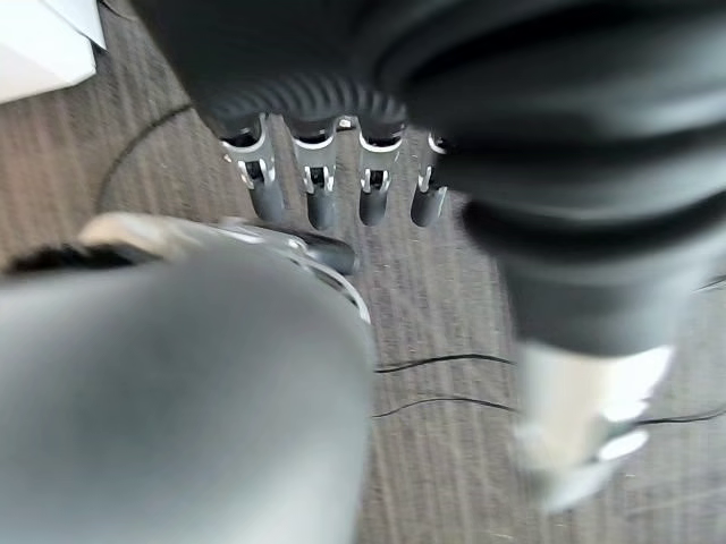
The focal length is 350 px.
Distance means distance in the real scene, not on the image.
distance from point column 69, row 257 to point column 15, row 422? About 4 inches
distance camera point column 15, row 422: About 3 inches
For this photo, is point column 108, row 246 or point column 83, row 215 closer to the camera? Point column 108, row 246
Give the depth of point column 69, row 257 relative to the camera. About 6 inches
